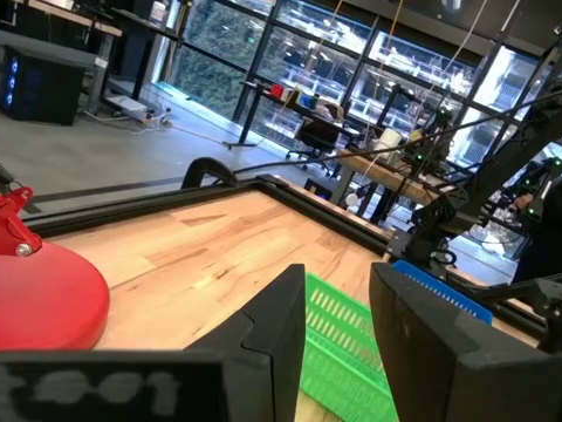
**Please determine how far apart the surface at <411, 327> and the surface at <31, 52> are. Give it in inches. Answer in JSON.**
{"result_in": 138.2}

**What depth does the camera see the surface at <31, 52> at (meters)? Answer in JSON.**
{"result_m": 2.842}

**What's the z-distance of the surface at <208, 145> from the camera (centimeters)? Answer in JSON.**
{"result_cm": 409.0}

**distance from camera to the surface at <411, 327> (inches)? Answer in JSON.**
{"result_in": 2.9}

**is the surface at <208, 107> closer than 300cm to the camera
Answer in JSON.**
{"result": false}

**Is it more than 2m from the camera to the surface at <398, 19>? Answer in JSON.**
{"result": true}

